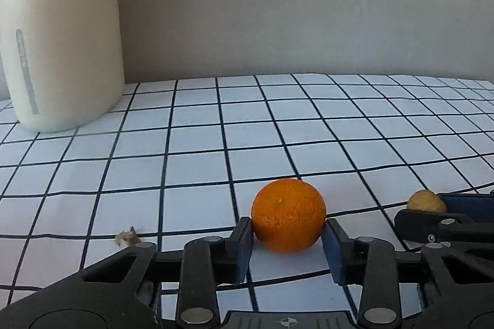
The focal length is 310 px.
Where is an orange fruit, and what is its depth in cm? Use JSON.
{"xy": [288, 209], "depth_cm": 14.1}
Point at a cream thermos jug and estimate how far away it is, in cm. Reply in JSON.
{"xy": [58, 17], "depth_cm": 19.0}
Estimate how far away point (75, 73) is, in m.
0.224
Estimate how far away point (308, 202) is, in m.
0.145
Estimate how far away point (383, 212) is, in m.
0.200
